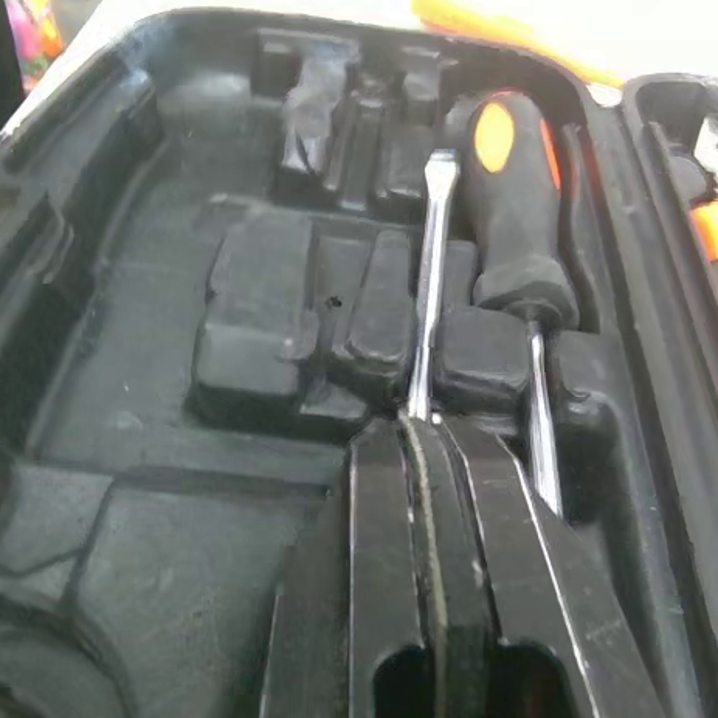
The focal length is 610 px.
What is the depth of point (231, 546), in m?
0.094
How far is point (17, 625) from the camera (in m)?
0.089
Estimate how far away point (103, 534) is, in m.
0.096
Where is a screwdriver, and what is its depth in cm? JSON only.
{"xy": [512, 179], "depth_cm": 15.7}
